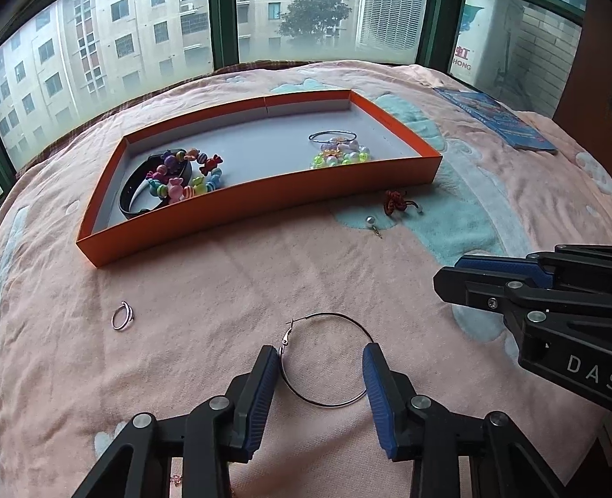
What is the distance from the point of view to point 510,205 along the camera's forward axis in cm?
21.2

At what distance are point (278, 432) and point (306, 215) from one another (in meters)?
0.14

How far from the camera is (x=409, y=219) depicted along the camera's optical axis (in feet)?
0.63

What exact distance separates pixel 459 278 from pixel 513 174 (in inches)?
10.19

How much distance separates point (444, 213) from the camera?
0.20 meters

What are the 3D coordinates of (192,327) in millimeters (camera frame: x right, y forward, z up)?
(-64, 136, -42)

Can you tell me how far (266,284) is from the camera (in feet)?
0.51

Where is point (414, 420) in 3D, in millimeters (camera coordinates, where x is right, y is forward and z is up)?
(33, 65, -51)

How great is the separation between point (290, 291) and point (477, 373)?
0.12 m

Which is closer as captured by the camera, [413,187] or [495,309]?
[495,309]

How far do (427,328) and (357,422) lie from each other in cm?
6.5

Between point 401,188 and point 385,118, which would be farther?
point 385,118

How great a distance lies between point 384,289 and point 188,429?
125 millimetres

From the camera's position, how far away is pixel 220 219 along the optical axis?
7.18 inches

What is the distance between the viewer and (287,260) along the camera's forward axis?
0.17 metres

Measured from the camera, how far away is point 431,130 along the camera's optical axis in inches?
12.24

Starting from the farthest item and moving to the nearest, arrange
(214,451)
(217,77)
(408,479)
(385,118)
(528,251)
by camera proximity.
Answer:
(217,77) → (385,118) → (528,251) → (408,479) → (214,451)

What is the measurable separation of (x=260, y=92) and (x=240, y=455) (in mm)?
483

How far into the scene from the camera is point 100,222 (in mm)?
185

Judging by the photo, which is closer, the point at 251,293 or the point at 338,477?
the point at 338,477

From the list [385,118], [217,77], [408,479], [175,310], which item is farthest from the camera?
[217,77]

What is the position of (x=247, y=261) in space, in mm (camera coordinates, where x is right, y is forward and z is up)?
(-36, 166, -7)

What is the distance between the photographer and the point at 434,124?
32.6 cm
